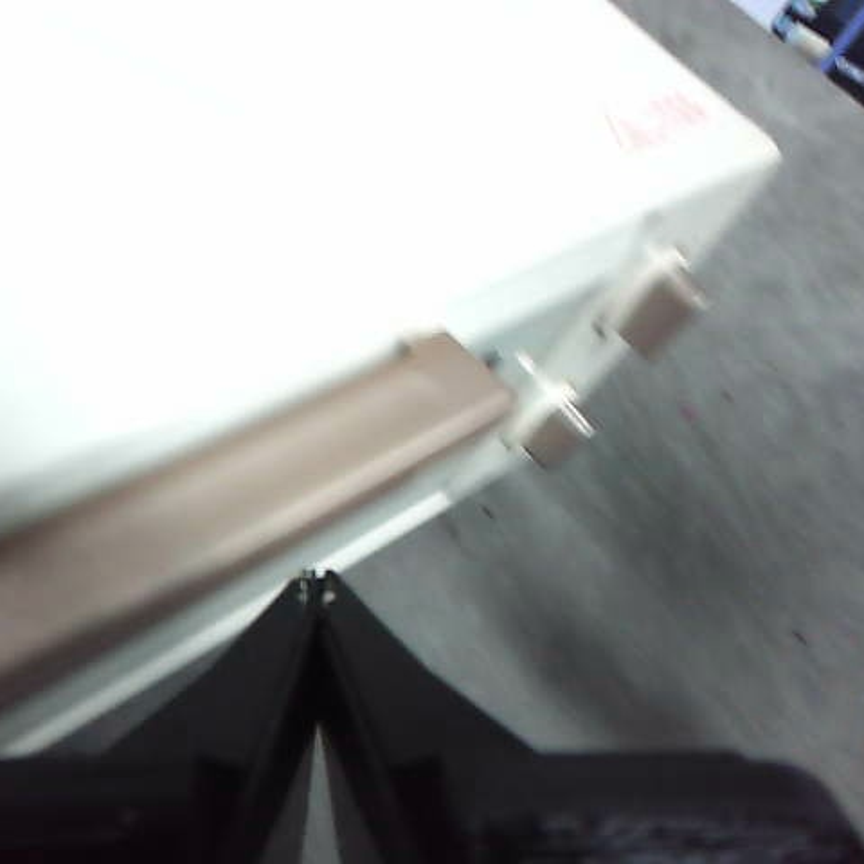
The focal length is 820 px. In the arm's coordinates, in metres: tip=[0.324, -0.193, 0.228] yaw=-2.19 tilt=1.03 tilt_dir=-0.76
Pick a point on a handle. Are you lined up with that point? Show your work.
Handle: at (177, 522)
Spot straight below the gripper: (309, 654)
Error right in the image ≈ -0.024 m
Error up in the image ≈ 0.028 m
Image right, in the arm's axes = (cos(yaw), sin(yaw)) = (cos(-2.19), sin(-2.19)) = (-0.580, -0.814)
Image up, in the arm's axes = (-sin(yaw), cos(yaw)) = (0.814, -0.580)
Move = error right · image right + error up · image up = -0.024 · (-0.580, -0.814) + 0.028 · (0.814, -0.580) = (0.037, 0.003) m
Goal = tip + move = (0.324, -0.193) + (0.037, 0.003) = (0.361, -0.190) m
Length of the move = √(0.037² + 0.003²) = 0.037 m
Lined up (within 0.02 m)? 0.037 ≥ 0.02, so no
